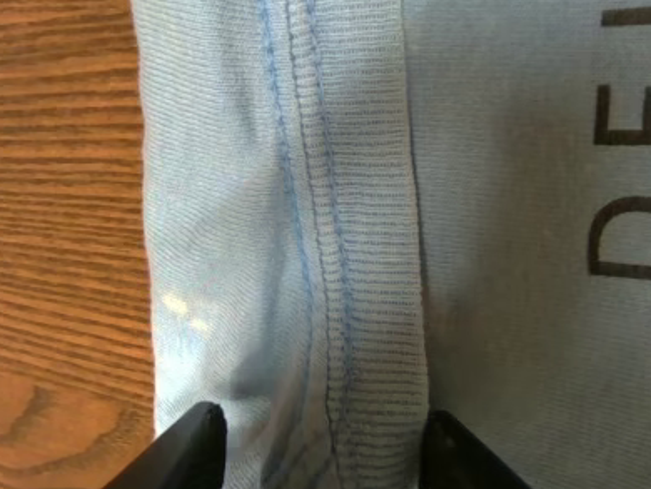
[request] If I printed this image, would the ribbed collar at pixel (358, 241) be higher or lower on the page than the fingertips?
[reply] In the image, the ribbed collar at pixel (358, 241) appears higher than the fingertips.
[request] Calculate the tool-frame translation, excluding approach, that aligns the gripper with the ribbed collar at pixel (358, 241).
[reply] It's 0.006m to the right and 0.033m up in the gripper's frame.
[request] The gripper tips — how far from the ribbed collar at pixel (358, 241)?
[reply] Around 0.035m to the ribbed collar at pixel (358, 241).
